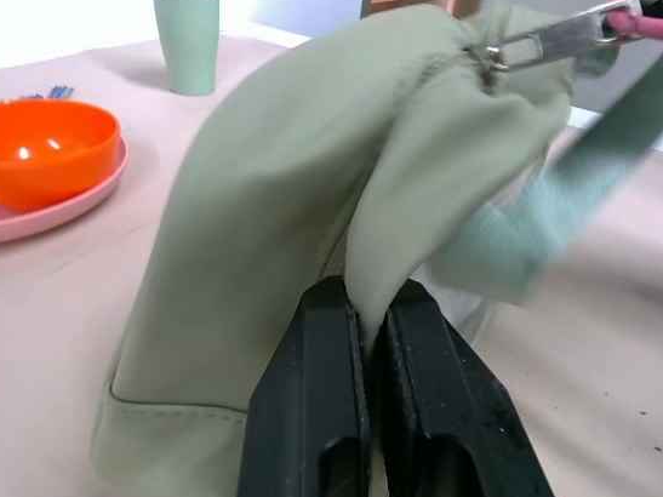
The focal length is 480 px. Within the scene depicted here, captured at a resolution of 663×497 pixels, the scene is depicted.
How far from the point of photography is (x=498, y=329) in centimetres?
28.5

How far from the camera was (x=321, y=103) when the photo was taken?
0.319ft

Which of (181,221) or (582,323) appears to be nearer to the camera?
(181,221)

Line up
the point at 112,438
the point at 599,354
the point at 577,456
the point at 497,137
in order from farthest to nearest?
the point at 599,354 > the point at 577,456 > the point at 112,438 > the point at 497,137

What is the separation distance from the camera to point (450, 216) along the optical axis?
82mm

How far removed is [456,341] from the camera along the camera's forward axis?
2.77 inches

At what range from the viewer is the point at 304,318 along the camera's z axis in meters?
0.07

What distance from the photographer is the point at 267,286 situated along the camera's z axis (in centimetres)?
10.2

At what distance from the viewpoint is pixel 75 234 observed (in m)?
0.32

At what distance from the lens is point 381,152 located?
0.09 meters

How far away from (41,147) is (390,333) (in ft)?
1.27

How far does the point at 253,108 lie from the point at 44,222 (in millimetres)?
265

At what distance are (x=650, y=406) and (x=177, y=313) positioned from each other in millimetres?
255

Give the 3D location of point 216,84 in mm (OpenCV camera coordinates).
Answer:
(-148, -211, 614)

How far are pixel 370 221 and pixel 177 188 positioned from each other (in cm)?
4.1

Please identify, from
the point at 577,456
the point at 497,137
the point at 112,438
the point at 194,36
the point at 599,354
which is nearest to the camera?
the point at 497,137

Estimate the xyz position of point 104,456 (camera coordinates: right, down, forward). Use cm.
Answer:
(-6.5, 6.0, 13.2)

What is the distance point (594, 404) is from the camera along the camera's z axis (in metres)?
0.25

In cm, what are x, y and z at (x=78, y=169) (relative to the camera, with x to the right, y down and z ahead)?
(-16.7, -5.3, 31.0)

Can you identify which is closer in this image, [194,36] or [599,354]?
[599,354]

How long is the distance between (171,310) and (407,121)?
6.3 cm

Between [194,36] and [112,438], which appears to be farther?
[194,36]

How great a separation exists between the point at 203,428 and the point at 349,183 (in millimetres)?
71
